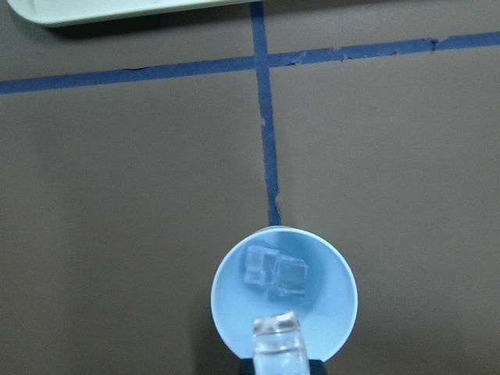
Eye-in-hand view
Input: width check, the ice cube at (261, 263) vs 0.01 meters: is it wider
[a] No
[b] Yes
Output: b
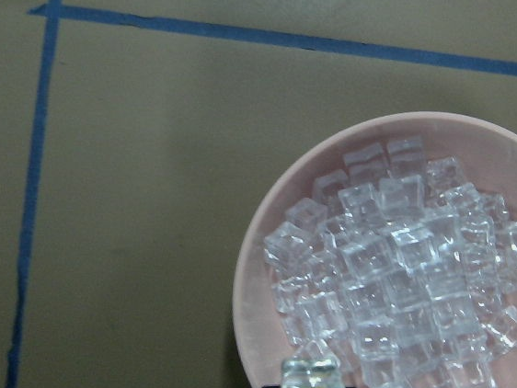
Input: width check, the ice at (307, 211) vs 0.04 meters: is it wider
[a] Yes
[b] No
Output: b
